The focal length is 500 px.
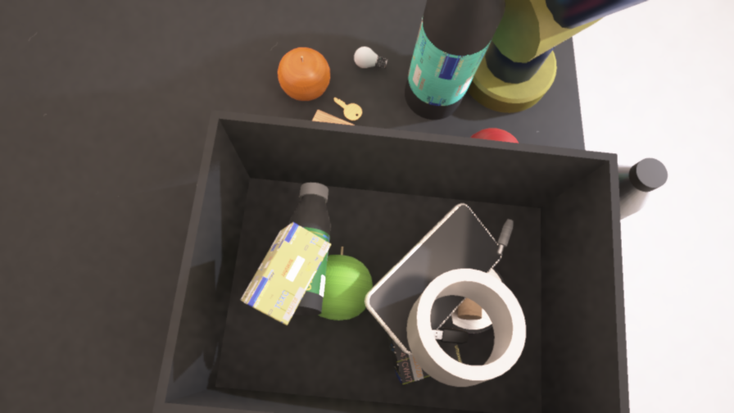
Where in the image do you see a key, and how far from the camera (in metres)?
[350, 110], 0.652 metres

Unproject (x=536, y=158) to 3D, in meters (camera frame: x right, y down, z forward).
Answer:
(0.162, -0.046, 0.481)

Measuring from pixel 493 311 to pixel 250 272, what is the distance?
0.280 meters

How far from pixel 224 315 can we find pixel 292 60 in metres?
0.310

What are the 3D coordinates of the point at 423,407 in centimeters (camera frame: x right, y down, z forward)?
(6.2, 21.8, 54.6)

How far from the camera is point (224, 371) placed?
0.558 m

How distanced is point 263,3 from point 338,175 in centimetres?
28.9

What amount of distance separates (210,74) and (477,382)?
49.5 cm

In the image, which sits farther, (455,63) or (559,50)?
(559,50)

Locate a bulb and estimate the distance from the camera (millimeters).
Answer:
(369, 58), 652 millimeters

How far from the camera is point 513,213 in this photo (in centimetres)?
62.6

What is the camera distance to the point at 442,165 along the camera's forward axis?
52.0 cm

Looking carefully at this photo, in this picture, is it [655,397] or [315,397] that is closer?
[315,397]

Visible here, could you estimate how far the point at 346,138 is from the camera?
478 millimetres

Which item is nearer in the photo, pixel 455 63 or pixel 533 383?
pixel 455 63

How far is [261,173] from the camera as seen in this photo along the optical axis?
0.599 meters

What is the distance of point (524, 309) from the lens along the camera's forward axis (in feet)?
1.951

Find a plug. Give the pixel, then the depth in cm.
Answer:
(505, 236), 54.2 cm

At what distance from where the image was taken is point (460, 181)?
56.2 centimetres

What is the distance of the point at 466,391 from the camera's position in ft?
1.857
